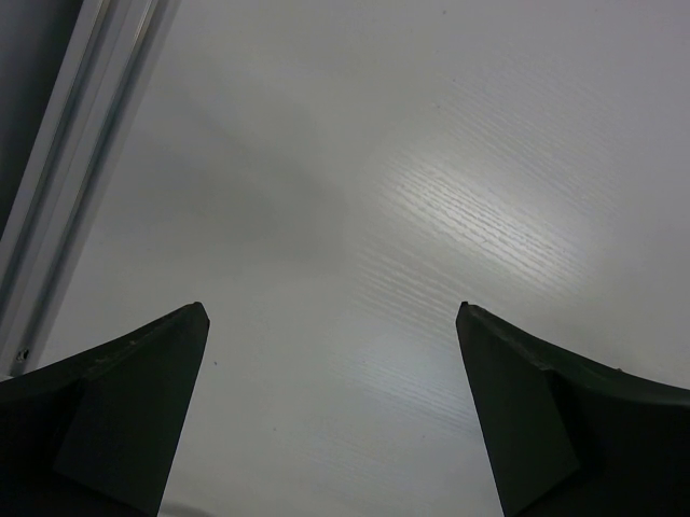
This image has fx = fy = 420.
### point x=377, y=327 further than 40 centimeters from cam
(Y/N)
N

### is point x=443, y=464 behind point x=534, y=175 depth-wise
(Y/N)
Y

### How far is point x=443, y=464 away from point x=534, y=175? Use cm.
23.4 centimeters

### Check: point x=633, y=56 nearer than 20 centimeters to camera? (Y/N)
N

